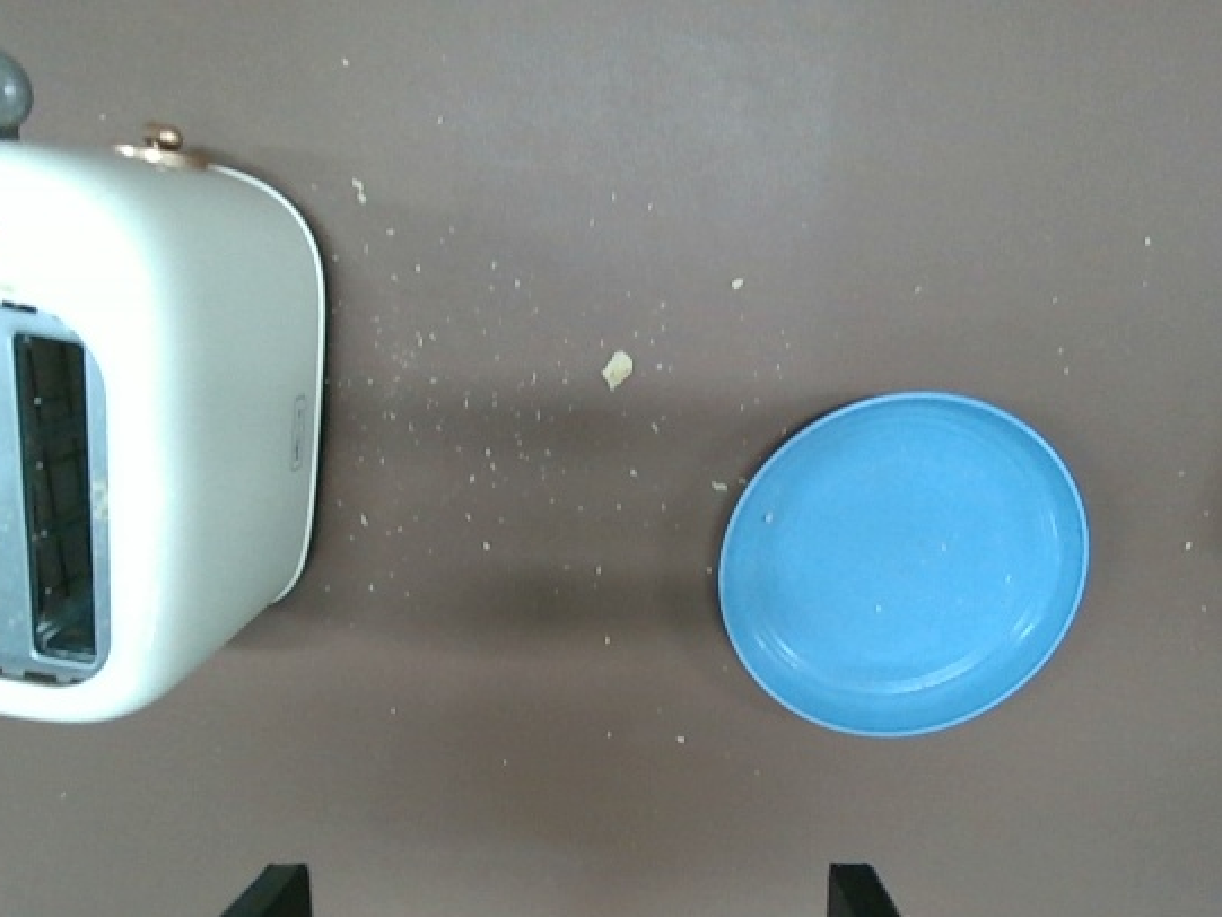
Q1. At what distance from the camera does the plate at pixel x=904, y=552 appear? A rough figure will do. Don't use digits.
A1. four hundred eighty-nine millimetres

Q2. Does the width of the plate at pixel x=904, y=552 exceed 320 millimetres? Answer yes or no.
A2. no

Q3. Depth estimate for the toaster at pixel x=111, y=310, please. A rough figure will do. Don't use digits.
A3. three hundred millimetres

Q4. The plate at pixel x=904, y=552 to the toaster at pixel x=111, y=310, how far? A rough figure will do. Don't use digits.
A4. three hundred ninety-two millimetres

